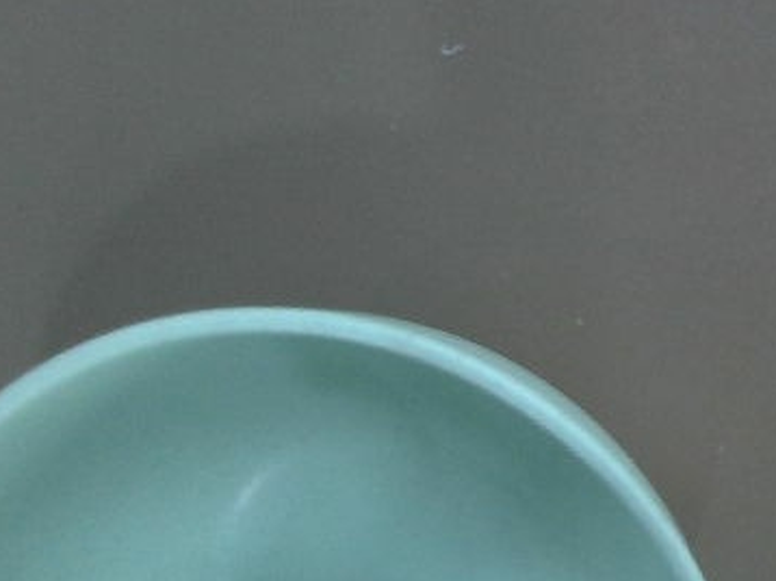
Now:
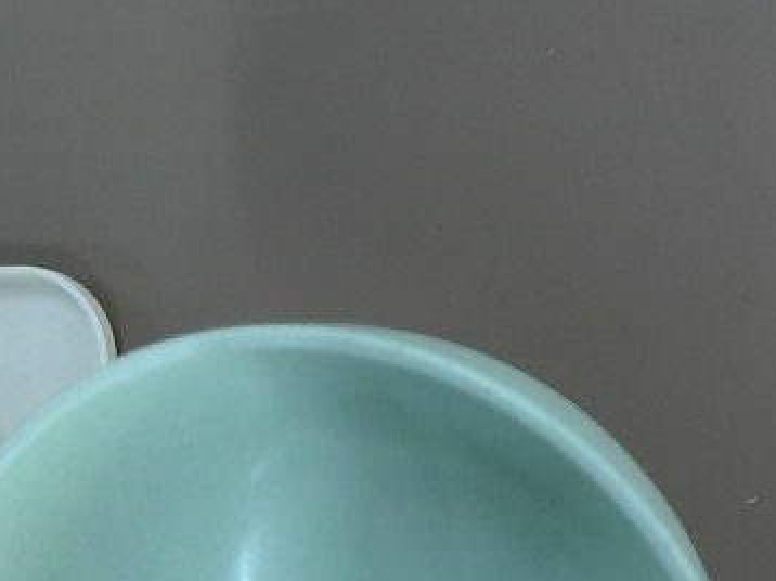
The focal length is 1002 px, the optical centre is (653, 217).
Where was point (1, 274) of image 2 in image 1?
out of view
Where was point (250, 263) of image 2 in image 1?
out of view
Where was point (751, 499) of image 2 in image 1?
[452, 44]
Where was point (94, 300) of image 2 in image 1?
out of view
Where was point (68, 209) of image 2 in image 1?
out of view
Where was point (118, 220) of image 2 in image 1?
out of view
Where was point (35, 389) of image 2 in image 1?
out of view
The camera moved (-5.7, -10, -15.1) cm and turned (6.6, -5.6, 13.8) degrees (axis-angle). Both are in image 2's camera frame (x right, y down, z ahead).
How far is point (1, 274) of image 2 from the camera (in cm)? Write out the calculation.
Match in image 1: out of view, so can't triangulate
Depth ≈ 37.9 cm
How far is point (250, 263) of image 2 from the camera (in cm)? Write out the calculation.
Match in image 1: out of view, so can't triangulate
Depth ≈ 37.2 cm
